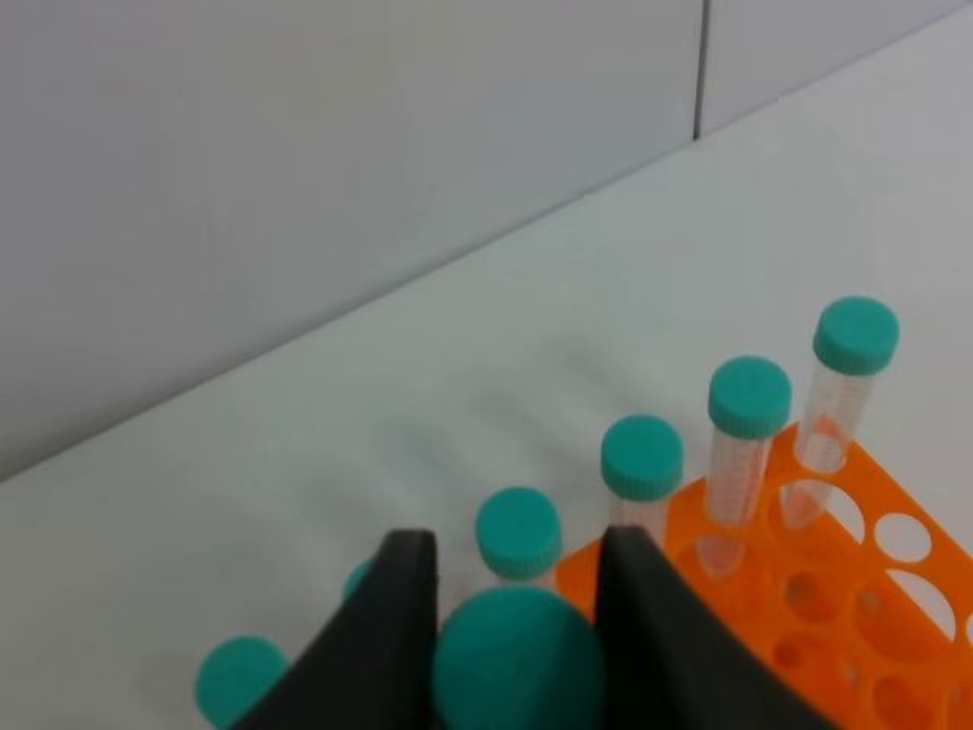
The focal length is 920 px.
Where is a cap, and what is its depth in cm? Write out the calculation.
Position in the image: (519, 662)
Edges: (434, 657), (602, 657)
Size in the image = 602 − 434 = 168 px
True size ≈ 2.0 cm
Depth = focal length × true size ÷ size in the image = 920 × 2.0 ÷ 168 = 11.0 cm
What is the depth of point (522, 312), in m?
0.43
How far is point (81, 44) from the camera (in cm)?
29.3
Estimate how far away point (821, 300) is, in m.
0.42
